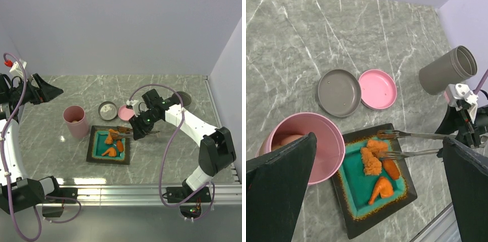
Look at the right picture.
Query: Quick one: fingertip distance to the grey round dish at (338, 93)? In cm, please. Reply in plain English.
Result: The gap from the gripper tips to the grey round dish at (338, 93) is around 40.4cm.
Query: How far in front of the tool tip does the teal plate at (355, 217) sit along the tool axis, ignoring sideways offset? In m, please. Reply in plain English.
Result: Measured along the approach axis, the fingertips are short of the teal plate at (355, 217) by 0.044m.
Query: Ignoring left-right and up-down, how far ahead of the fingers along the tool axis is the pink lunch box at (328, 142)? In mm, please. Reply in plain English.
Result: The forward offset of the pink lunch box at (328, 142) from the gripper's fingertips along the tool axis is 117mm.
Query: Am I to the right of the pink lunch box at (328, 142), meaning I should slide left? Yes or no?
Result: Yes.
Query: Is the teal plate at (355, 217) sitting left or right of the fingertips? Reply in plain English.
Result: Horizontally, the teal plate at (355, 217) is offset from the gripper to the left.
